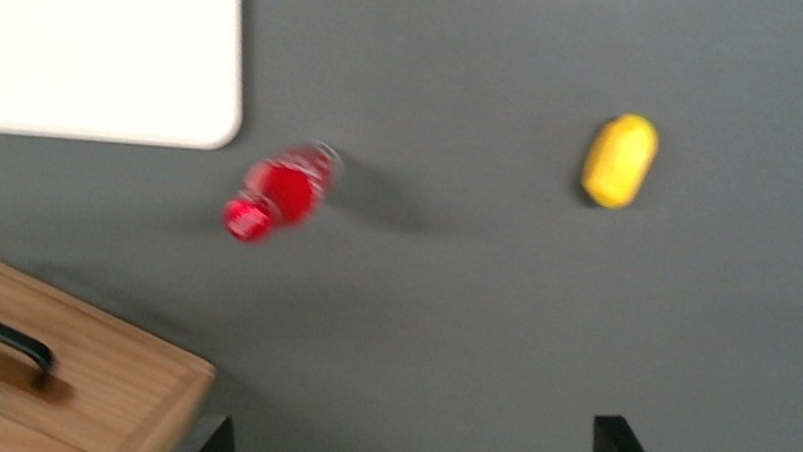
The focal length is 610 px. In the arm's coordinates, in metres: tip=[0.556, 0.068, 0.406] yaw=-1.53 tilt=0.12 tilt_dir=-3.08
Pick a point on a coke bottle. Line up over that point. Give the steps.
Coke bottle: at (277, 193)
Spot straight below the gripper: (434, 167)
Offset right in the picture ≈ -0.107 m
Offset up in the picture ≈ 0.005 m (as if seen from straight overhead; perspective puts the point's pixel below the landing spot)
Picture right, in the arm's axes = (cos(yaw), sin(yaw)) = (cos(-1.53), sin(-1.53)) = (0.041, -0.999)
Picture up, in the arm's axes = (-sin(yaw), cos(yaw)) = (0.999, 0.041)
Move = offset right × picture right + offset up × picture up = -0.107 × (0.041, -0.999) + 0.005 × (0.999, 0.041) = (0.001, 0.107) m
Goal = tip + move = (0.556, 0.068) + (0.001, 0.107) = (0.557, 0.175) m
Length of the move = √(0.001² + 0.107²) = 0.107 m
Lined up before the move (within 0.02 m)? 0.107 ≥ 0.02, so no
